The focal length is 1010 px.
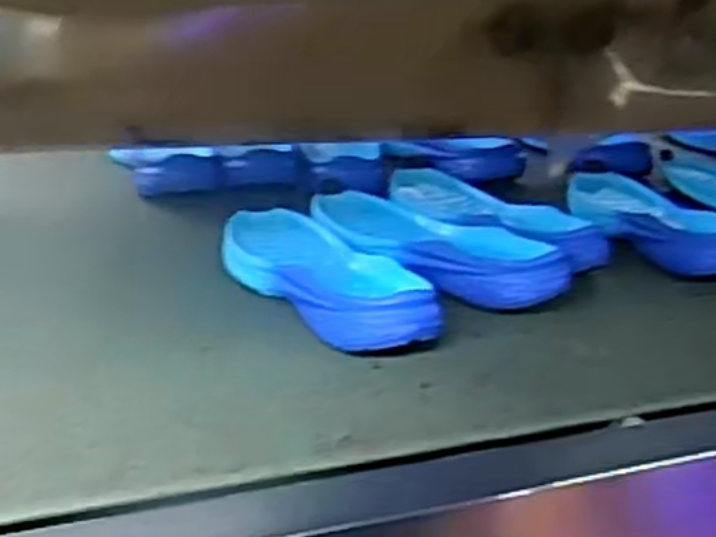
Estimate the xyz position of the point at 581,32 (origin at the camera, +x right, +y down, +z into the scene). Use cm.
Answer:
(6.7, -7.1, 30.5)

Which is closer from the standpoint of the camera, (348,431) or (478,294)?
(348,431)

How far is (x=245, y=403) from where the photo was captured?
0.589 metres

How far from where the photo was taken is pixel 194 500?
51.3cm

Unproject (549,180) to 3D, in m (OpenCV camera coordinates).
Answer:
(0.206, -0.095, 1.093)

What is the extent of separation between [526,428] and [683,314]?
0.284 metres

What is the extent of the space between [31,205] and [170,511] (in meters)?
0.463

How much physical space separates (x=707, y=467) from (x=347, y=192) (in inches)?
18.03

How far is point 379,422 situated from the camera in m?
0.581

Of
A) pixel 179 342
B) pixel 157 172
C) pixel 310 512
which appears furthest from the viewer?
pixel 157 172

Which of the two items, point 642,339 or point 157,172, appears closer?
point 642,339

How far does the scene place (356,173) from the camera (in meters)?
0.945

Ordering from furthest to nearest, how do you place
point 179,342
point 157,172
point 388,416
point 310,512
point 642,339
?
point 157,172 > point 642,339 > point 179,342 > point 388,416 > point 310,512

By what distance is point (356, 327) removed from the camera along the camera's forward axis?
66.5 cm

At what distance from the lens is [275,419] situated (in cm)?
57.7

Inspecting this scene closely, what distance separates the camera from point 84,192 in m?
0.919

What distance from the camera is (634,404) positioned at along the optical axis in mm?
634

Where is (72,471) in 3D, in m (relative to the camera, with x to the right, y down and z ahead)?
(-0.144, 0.102, 0.509)

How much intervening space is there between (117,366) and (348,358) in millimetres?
146

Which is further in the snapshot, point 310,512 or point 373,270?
point 373,270

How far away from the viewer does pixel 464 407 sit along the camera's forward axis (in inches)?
23.79

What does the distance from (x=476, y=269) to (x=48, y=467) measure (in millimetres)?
368

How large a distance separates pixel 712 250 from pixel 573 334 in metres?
0.213
